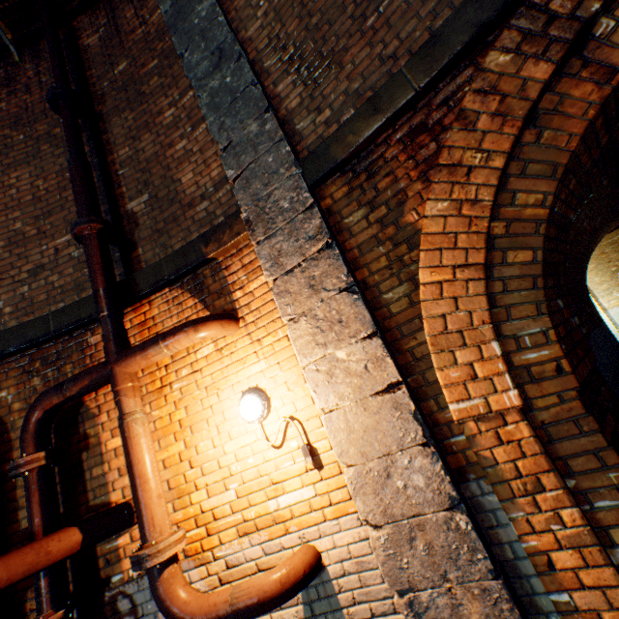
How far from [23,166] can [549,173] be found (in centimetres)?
583

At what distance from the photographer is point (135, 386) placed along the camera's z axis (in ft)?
8.94

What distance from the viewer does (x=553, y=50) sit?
1.74 metres

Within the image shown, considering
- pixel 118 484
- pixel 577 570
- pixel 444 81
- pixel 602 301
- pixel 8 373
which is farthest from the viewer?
pixel 602 301

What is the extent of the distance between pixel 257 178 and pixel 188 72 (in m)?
1.82

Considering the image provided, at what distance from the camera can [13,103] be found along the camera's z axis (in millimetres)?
4500

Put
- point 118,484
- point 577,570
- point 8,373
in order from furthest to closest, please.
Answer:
point 8,373 → point 118,484 → point 577,570

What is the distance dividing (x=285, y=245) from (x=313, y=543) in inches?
93.0

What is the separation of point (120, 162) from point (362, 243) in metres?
3.37

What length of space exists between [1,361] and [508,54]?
17.0 feet

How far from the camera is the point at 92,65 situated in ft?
14.6

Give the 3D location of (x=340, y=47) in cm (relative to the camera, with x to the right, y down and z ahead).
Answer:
(28, -231, 274)

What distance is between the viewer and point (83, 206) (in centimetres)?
325

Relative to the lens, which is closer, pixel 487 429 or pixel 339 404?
pixel 487 429

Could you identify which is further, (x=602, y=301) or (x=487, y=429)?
(x=602, y=301)

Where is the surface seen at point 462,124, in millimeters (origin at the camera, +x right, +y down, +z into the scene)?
(995, -1203, 2010)

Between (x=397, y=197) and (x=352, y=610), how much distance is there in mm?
3045

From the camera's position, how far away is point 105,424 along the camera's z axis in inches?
120

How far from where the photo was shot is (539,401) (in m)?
1.89

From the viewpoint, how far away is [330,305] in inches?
93.7

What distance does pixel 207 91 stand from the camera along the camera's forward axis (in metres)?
3.29

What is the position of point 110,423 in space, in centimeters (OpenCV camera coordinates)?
(-195, 112, 304)

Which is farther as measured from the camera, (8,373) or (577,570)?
(8,373)
